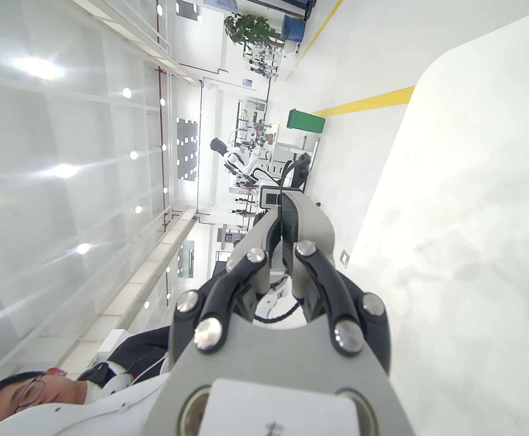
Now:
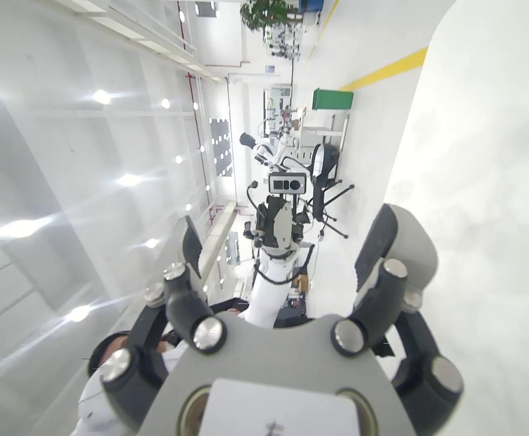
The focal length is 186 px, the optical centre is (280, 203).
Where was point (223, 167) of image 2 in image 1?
[186, 170]
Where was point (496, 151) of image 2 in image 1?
[485, 189]
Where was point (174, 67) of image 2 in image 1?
[143, 57]
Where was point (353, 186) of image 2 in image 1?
[319, 204]
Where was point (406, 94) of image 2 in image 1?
[371, 129]
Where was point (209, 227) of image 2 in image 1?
[161, 234]
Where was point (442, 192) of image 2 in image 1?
[428, 222]
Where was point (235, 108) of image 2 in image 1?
[207, 113]
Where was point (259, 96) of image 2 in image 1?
[233, 106]
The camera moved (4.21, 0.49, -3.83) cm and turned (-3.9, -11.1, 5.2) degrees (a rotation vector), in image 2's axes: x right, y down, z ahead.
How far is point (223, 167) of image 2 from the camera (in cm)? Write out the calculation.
Match in image 1: (186, 170)
Lens distortion: small
With the camera's turn undone = (186, 170) rotated by (3.9, 11.1, -5.2) degrees = (224, 166)
Parallax in x = 224 - 223 = 1 px, too small to triangulate
Estimated depth ≈ 738.2 cm
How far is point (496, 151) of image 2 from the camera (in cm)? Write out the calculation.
Match in image 1: (485, 189)
Lens distortion: small
With the camera's turn undone = (485, 189) rotated by (3.9, 11.1, -5.2) degrees = (588, 143)
Parallax in x = 588 - 496 = 92 px
Pixels from centre = 588 - 280 = 308 px
Depth = (focal length × move right - pixels from centre × move ahead) / parallax = (186 × 4.21 - 308 × (-3.83)) / 92 = (783.06 - (-1179.64)) / 92 = 1962.7 / 92 = 21.3 cm
